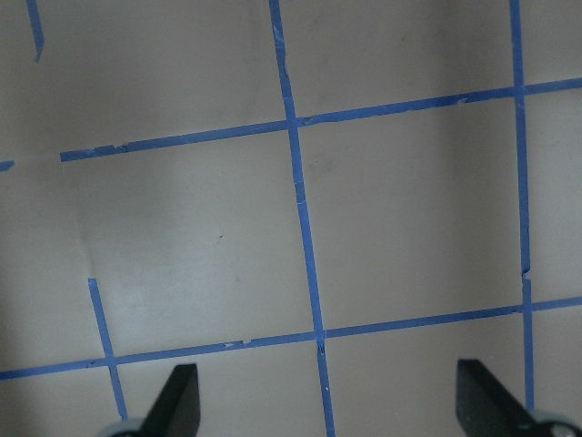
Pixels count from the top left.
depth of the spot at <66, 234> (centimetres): 46.7
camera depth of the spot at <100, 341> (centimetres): 49.0
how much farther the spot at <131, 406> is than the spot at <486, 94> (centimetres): 6.8
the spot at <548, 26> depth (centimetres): 42.3
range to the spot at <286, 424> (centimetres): 50.8
